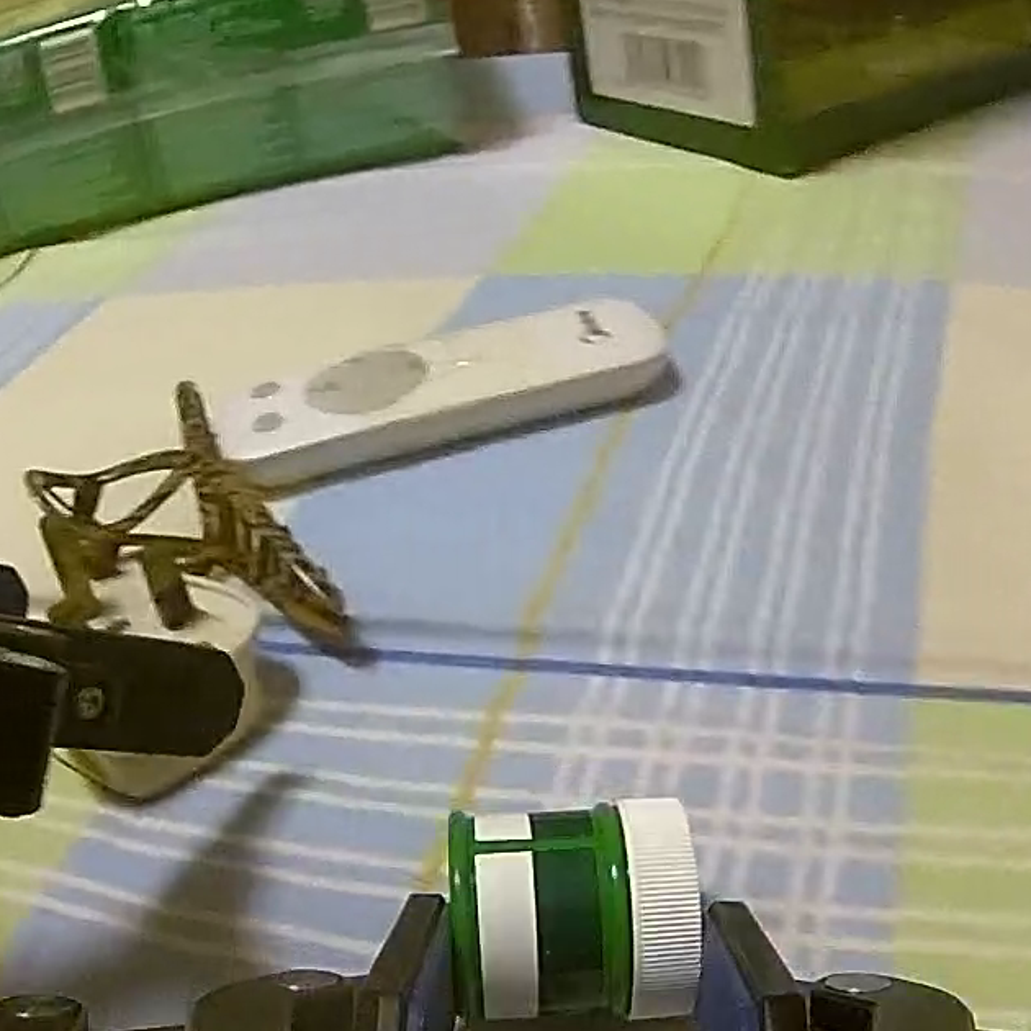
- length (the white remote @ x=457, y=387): 4.5 inches
